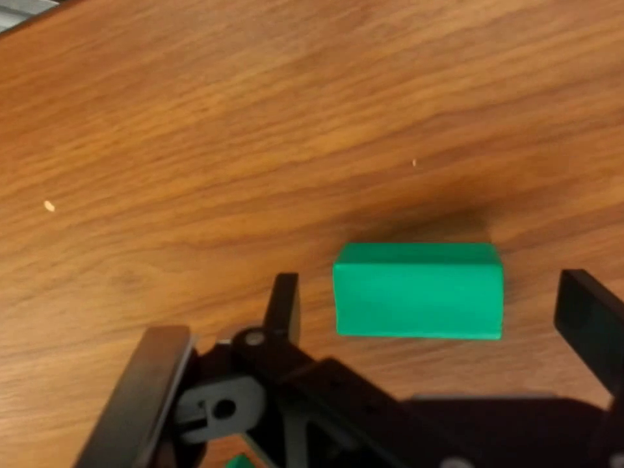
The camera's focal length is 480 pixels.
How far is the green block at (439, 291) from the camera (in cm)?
16.7
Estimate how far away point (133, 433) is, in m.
0.08
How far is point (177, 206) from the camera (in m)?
0.21
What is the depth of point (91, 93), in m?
0.20
